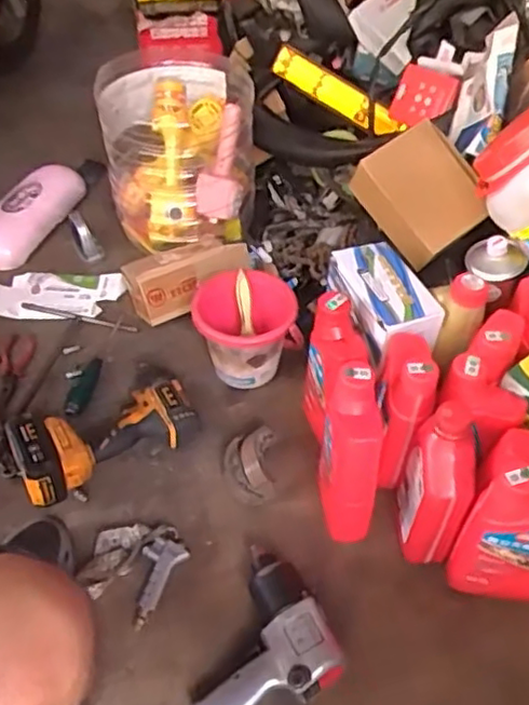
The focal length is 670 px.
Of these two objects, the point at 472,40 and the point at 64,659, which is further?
the point at 472,40

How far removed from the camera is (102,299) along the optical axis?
119.8 cm

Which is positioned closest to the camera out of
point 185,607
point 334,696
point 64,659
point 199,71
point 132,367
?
point 64,659

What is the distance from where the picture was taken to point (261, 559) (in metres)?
0.811

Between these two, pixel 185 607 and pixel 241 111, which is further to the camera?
pixel 241 111

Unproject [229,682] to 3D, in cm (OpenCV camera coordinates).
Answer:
(-3.9, 36.8, 72.6)

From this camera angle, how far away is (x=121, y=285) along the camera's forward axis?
121.0 centimetres

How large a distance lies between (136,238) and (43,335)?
0.858 feet

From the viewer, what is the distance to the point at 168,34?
164.7 cm

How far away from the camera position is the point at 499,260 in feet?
3.157

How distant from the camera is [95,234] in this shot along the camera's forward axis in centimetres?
131.3

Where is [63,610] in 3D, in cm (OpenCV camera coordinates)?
(-11.0, 14.1, 36.2)

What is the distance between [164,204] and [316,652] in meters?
0.764

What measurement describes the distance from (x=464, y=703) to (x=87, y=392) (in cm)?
68.0

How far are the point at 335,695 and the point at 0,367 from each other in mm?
708

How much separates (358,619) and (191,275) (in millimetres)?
587

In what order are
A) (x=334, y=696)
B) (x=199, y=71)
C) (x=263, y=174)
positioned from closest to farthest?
(x=334, y=696) → (x=199, y=71) → (x=263, y=174)

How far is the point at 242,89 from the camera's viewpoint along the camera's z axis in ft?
3.891

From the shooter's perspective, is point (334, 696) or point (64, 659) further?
point (334, 696)

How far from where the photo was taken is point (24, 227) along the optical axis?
4.203ft

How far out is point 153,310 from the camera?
3.640ft

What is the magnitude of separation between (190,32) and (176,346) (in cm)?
91.0

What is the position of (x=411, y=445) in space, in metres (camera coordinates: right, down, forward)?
(0.178, 0.112, 0.798)
